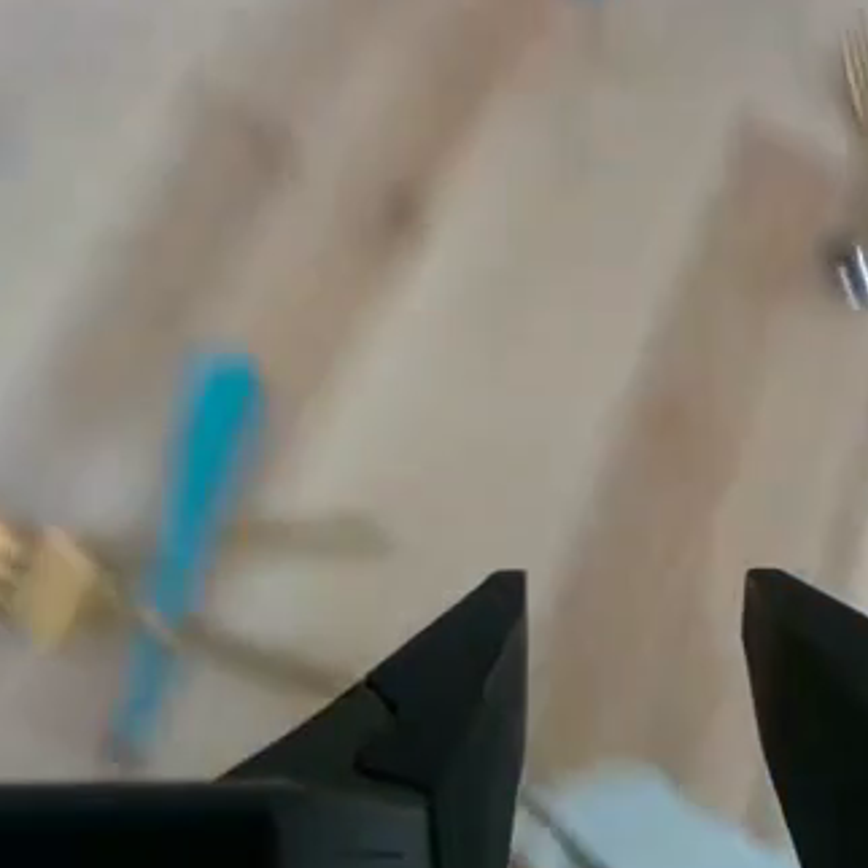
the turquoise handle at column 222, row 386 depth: 25.7 cm
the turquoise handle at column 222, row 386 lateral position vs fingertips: 11.0 cm to the left
